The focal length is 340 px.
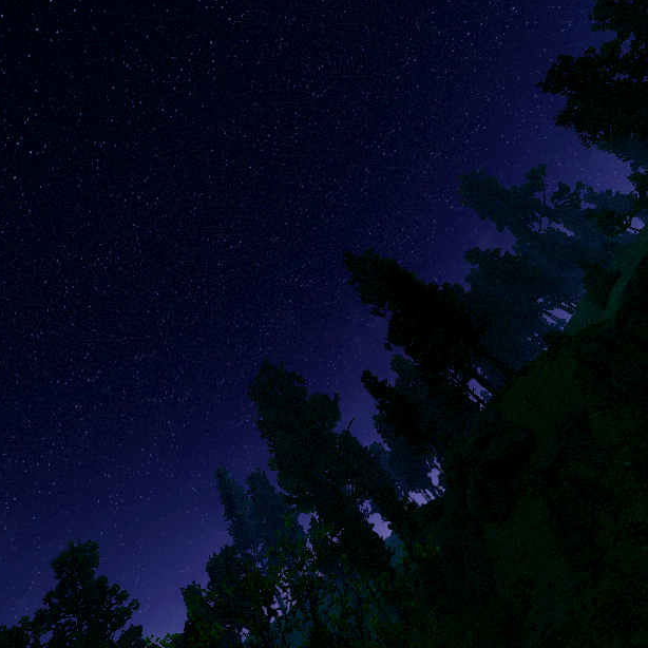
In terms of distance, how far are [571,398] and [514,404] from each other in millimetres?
4040

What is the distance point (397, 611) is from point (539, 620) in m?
66.5

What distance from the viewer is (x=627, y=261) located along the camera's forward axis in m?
56.3

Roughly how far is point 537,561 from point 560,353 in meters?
11.4

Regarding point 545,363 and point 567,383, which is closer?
point 567,383

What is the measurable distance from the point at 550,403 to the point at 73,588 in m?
98.4

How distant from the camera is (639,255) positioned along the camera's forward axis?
177 ft

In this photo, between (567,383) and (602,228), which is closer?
(567,383)

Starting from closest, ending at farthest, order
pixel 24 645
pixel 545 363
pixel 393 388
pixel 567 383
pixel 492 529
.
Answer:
pixel 567 383, pixel 545 363, pixel 492 529, pixel 393 388, pixel 24 645

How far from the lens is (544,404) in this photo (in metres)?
19.3

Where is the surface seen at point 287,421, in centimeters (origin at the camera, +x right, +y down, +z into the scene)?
(-858, 2297, 7995)

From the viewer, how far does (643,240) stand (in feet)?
184

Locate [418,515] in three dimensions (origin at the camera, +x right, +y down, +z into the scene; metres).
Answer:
(10.62, 21.53, 38.21)

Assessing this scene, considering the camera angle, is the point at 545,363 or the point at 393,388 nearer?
the point at 545,363

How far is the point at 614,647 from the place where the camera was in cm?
1147

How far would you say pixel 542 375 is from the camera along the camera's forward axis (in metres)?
20.6

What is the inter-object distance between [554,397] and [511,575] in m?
11.3

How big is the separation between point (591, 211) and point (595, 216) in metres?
1.76

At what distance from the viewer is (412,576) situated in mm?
10134

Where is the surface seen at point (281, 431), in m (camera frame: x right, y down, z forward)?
(-10.10, 25.28, 80.25)

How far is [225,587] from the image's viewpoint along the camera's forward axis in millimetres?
9501

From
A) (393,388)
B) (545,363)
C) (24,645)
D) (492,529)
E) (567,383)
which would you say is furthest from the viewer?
(24,645)

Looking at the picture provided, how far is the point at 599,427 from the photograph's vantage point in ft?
52.6
